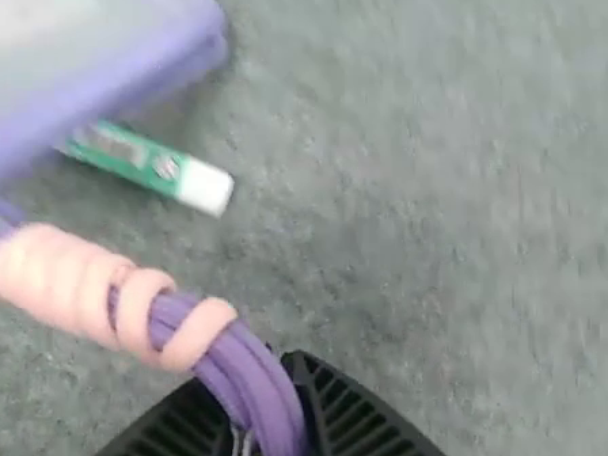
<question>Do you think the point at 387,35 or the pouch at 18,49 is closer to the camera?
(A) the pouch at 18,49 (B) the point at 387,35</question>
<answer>(A) the pouch at 18,49</answer>
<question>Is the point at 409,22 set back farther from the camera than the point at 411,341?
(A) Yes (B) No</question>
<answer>(A) Yes</answer>
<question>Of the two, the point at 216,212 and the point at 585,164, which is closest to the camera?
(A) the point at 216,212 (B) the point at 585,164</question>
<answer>(A) the point at 216,212</answer>
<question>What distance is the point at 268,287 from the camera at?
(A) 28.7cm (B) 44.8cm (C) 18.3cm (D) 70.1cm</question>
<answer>(A) 28.7cm</answer>
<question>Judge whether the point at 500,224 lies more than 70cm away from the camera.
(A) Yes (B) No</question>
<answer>(B) No</answer>
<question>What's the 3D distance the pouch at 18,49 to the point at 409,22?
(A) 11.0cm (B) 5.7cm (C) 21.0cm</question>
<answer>(C) 21.0cm</answer>
